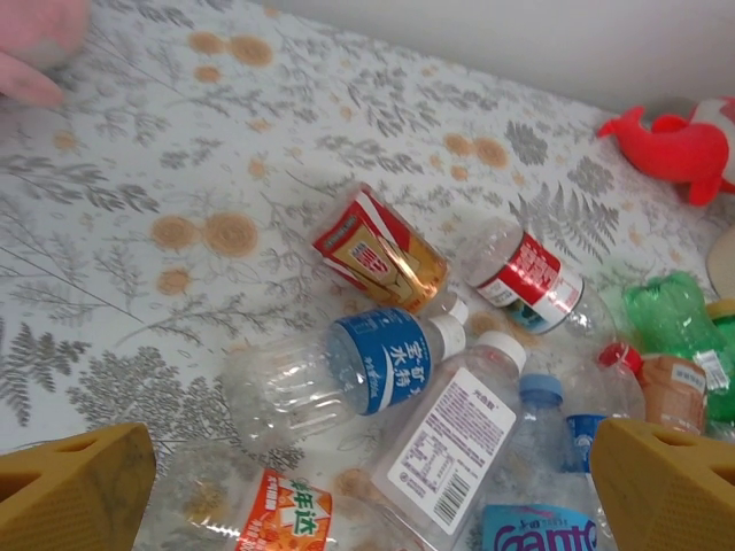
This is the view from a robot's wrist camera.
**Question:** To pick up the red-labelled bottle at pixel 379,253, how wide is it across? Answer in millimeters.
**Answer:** 58mm

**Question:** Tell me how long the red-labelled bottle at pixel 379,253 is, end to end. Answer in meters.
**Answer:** 0.113m

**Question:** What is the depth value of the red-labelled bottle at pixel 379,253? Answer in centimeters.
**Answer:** 31.1cm

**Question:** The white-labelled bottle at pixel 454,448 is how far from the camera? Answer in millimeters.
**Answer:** 288mm

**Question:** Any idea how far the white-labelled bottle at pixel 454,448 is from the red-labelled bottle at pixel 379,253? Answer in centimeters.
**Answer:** 13.6cm

